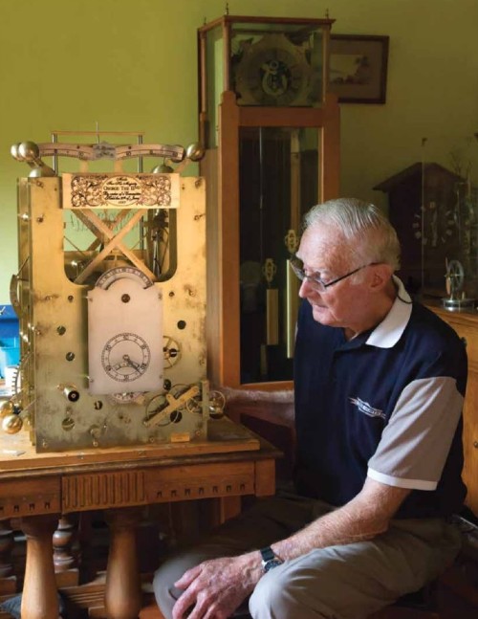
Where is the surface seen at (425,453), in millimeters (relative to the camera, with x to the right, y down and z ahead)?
(376, 290, 1965)

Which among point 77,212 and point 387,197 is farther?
point 387,197

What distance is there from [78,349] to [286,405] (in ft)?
3.61

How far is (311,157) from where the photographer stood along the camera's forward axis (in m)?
3.07

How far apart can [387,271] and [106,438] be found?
0.71 meters

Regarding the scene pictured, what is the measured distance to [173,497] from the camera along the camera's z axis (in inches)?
83.3

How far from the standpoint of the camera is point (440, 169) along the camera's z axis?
3.51 m

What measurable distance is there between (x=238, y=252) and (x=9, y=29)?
3.42 feet

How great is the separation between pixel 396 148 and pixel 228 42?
89cm

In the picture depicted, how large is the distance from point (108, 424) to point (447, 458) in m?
0.74

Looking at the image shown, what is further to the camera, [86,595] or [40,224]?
[86,595]

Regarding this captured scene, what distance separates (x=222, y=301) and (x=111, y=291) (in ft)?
3.03

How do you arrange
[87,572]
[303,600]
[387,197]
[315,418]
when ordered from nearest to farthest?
1. [303,600]
2. [315,418]
3. [87,572]
4. [387,197]

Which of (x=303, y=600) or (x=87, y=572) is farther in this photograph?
(x=87, y=572)

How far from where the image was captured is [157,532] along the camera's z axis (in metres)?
2.83

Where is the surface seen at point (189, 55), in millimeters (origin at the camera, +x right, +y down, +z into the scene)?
(-166, -858, 3299)

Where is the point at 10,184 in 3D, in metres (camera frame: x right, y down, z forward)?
(-0.74, -0.41, 3.17)

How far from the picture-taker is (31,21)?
3.17 metres

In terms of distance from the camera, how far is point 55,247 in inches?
82.3

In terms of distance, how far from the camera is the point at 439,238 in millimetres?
3557

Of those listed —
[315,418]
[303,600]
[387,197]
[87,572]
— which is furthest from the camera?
[387,197]

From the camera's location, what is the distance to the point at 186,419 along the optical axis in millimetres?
2199

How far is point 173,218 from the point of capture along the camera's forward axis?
2.23 m
